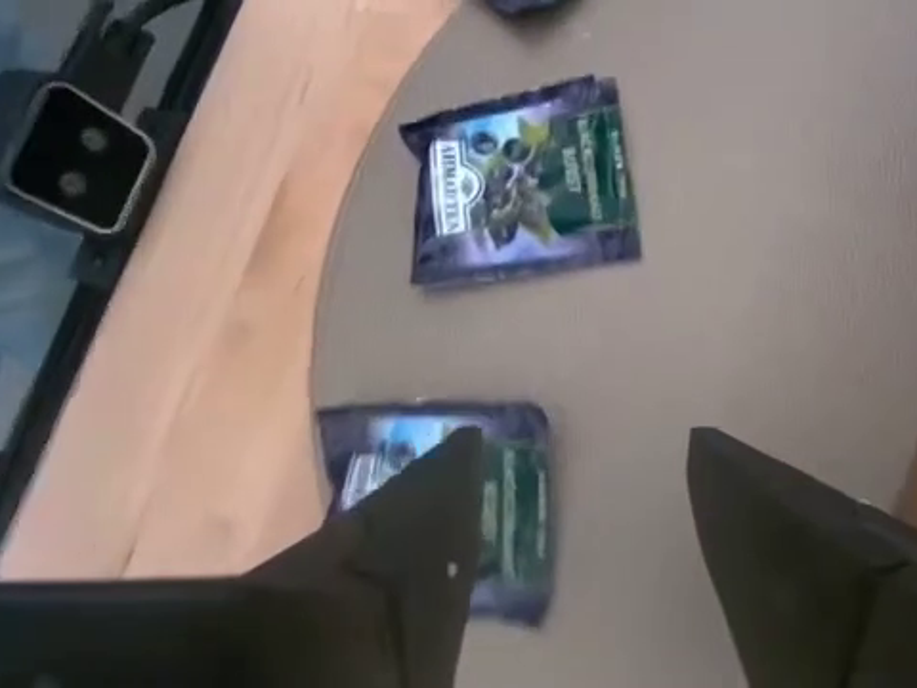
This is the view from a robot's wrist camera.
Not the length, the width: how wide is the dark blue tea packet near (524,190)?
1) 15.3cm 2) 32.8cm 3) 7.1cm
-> 3) 7.1cm
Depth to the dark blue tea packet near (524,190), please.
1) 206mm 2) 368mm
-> 1) 206mm
